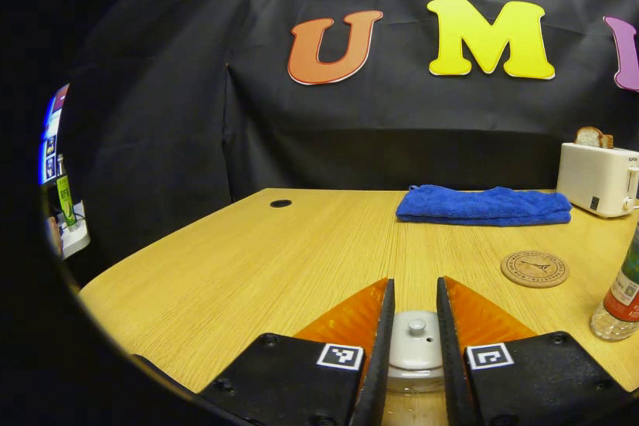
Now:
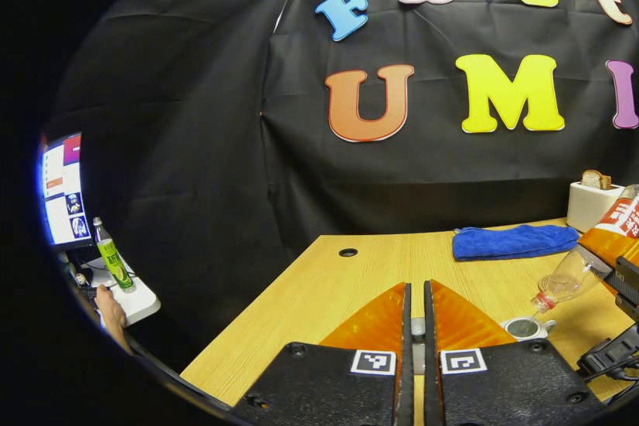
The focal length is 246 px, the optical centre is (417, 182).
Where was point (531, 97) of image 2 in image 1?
[513, 41]
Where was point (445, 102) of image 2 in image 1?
[413, 44]
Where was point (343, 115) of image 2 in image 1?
[302, 59]
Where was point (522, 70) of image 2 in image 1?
[504, 14]
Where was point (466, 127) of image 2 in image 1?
[434, 68]
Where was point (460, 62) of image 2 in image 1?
[432, 5]
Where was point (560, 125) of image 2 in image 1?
[549, 74]
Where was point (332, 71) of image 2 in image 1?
[300, 21]
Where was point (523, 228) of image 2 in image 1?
[497, 190]
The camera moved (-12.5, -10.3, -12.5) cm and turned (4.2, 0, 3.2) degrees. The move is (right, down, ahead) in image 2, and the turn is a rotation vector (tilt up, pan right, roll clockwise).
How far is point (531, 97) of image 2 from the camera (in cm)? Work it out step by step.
Same point in image 1: (513, 41)
Lens distortion: too large to triangulate
Depth ≈ 69.5 cm
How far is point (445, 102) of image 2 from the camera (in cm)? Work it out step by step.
Same point in image 1: (413, 44)
Lens distortion: too large to triangulate
Depth ≈ 73.8 cm
